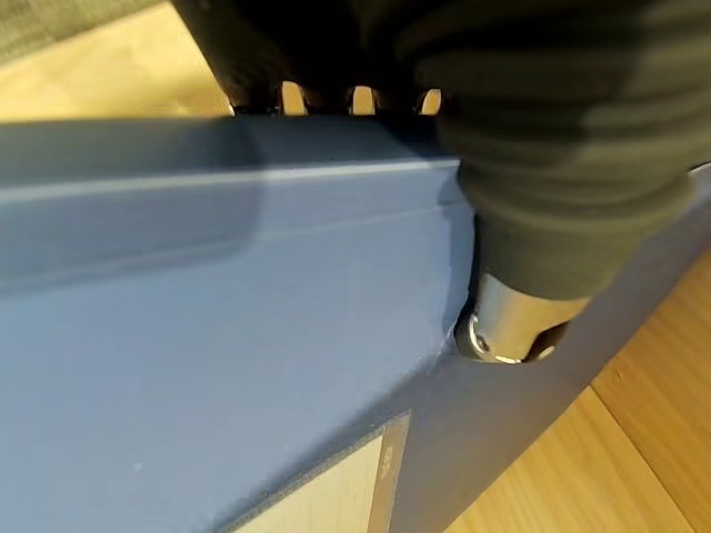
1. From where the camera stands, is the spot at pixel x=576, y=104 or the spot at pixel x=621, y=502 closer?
The spot at pixel x=576, y=104
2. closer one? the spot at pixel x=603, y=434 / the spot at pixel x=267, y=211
The spot at pixel x=267, y=211
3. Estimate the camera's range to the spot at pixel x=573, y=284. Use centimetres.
6.9 centimeters
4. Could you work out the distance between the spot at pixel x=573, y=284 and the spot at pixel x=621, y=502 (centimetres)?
29.6 centimeters
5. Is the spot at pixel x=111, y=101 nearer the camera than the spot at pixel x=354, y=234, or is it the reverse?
The spot at pixel x=354, y=234
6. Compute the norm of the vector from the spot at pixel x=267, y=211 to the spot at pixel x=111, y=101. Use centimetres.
58.0 centimeters
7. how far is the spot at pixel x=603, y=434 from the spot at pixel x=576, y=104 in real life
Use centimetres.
33.2 centimeters
